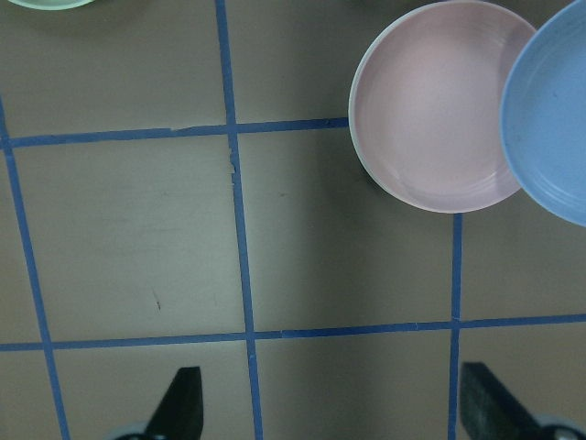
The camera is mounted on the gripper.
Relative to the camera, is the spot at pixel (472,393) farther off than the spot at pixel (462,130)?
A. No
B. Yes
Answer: A
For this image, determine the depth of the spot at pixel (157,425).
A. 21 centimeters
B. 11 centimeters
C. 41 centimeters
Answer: B
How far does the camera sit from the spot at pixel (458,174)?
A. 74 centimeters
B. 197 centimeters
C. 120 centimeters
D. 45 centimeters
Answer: D
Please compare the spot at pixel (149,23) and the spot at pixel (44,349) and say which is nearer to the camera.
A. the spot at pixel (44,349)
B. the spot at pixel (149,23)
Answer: B
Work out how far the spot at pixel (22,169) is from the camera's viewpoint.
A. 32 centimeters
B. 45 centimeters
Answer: B
